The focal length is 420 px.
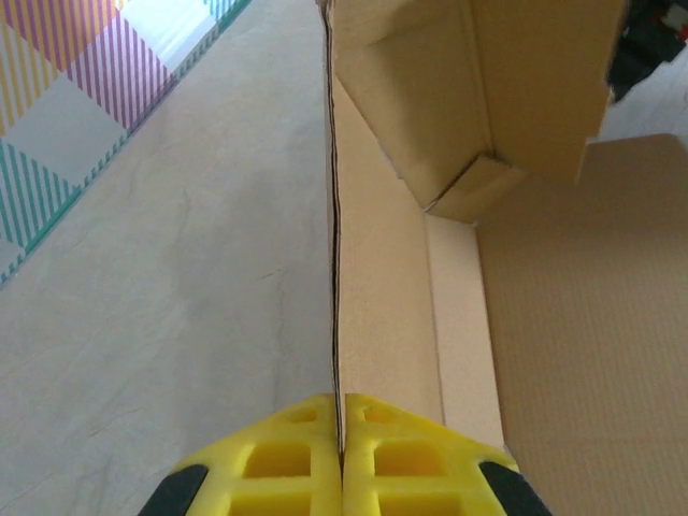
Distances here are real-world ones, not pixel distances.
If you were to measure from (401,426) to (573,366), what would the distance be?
0.738ft

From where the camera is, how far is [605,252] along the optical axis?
0.267 metres

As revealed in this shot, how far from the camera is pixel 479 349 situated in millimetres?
264

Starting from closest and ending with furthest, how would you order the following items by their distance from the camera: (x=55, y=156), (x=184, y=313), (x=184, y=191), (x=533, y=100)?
(x=533, y=100) → (x=184, y=313) → (x=184, y=191) → (x=55, y=156)

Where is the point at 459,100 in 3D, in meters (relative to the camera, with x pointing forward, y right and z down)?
(0.202, 0.059, -0.076)

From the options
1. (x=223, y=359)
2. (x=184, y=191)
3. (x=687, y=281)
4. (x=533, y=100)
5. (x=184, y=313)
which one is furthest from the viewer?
(x=184, y=191)

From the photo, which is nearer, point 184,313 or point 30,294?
point 184,313

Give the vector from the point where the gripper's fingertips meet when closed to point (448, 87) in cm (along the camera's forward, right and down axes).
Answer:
(10.0, 5.0, -11.4)

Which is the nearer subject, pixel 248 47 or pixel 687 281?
pixel 687 281

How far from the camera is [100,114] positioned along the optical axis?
46.5 cm

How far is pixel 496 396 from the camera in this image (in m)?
0.259

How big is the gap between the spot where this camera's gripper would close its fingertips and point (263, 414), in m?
0.236

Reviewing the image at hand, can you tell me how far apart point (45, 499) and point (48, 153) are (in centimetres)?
33.1

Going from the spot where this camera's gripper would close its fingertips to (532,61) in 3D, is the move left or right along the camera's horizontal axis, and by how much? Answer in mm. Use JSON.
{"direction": "right", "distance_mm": 81}

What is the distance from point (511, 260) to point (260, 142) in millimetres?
260

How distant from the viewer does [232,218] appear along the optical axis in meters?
0.388

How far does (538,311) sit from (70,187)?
0.492m

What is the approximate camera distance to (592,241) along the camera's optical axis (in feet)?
0.889

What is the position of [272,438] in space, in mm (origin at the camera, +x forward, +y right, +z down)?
(71, -11, 30)

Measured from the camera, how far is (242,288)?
35.6cm

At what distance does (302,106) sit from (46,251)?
30.8 cm

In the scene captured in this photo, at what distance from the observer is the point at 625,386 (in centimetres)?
24.4

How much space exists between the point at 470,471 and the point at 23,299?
0.497 m

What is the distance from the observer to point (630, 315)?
9.98 inches

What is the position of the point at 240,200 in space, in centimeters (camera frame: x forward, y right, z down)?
(39.3, -9.1, -5.5)

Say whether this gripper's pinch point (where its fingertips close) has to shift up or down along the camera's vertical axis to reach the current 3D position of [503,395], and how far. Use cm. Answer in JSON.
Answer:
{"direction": "down", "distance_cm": 4.8}

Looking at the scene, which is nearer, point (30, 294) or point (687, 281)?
point (687, 281)
